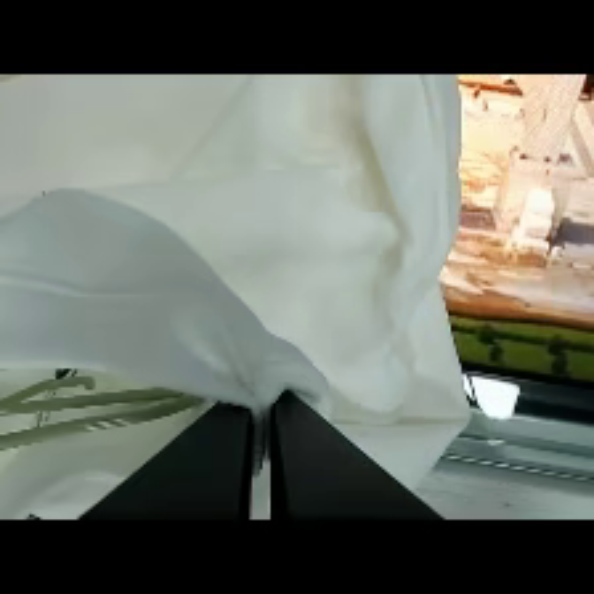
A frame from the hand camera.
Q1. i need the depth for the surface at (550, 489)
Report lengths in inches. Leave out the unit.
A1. 14.7

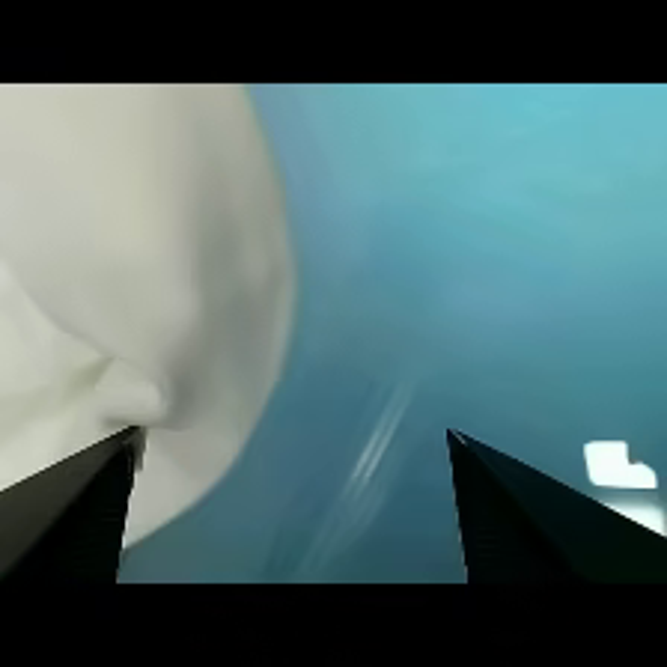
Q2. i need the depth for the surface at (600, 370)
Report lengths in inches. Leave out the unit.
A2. 6.1

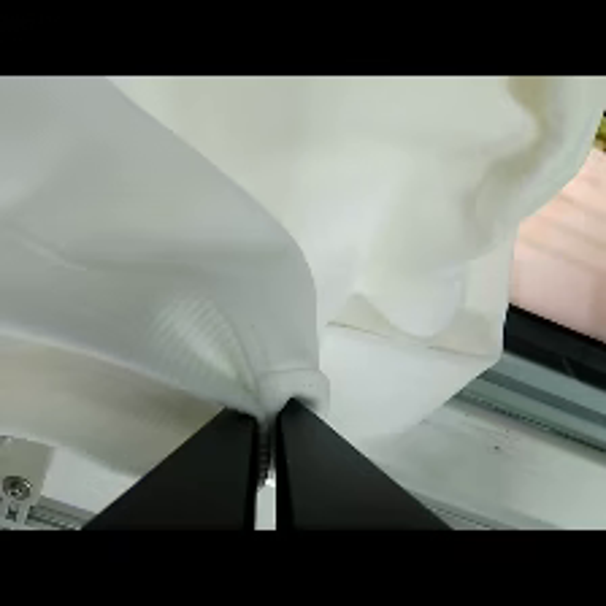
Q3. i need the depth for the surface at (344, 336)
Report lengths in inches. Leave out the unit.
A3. 13.3

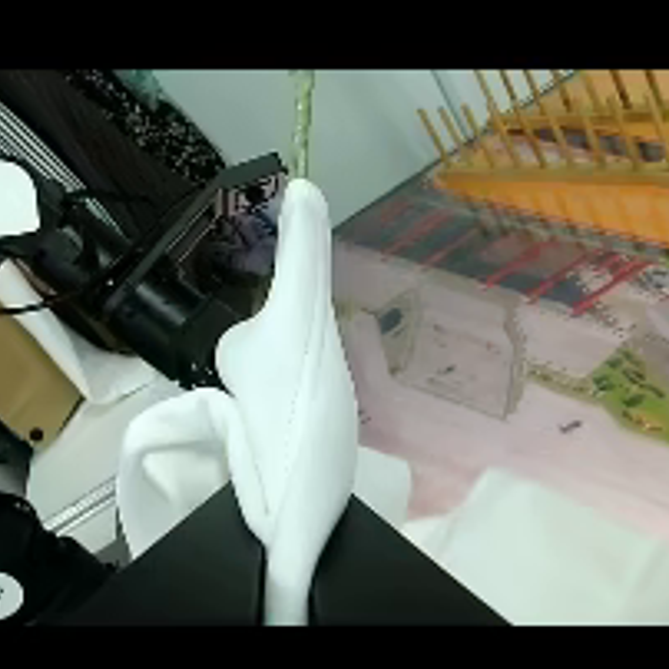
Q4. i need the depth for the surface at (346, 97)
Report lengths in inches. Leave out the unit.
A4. 45.2

